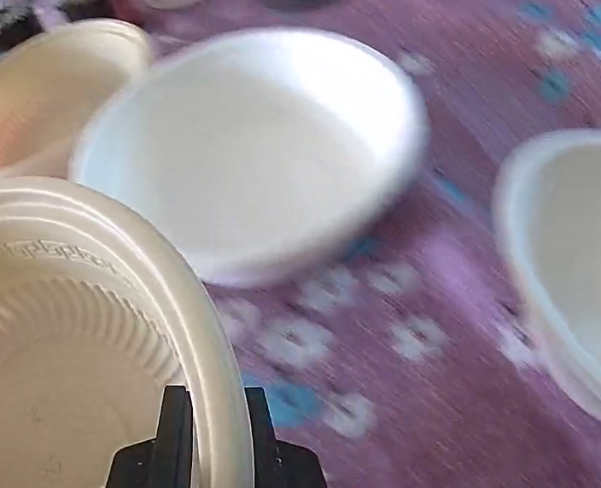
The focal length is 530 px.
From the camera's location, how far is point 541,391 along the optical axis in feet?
0.591

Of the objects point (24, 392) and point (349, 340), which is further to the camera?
point (349, 340)

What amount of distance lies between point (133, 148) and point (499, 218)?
177 millimetres

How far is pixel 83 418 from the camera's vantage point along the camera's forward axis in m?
0.138

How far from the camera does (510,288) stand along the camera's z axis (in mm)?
207

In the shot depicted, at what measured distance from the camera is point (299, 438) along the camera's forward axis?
0.186 m

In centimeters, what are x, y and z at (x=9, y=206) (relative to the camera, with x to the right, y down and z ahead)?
(-8.0, -1.1, 12.9)

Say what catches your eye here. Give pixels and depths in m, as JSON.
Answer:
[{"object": "large white bowl", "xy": [257, 154], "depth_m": 0.276}, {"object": "beige bowl", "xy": [52, 103], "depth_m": 0.345}, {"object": "beige ribbed plate", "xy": [9, 359], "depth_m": 0.145}]

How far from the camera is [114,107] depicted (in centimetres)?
24.5

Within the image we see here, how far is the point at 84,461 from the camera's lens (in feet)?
0.439

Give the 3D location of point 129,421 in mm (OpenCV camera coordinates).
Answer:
(-47, 50, 135)

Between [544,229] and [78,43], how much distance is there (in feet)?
1.039

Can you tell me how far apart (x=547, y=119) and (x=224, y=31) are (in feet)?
0.797

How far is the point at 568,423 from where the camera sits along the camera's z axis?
0.170 metres

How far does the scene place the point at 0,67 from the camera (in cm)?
31.4

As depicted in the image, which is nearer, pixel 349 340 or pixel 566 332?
pixel 566 332

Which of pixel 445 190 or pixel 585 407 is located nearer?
pixel 585 407

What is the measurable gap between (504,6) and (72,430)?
0.364m
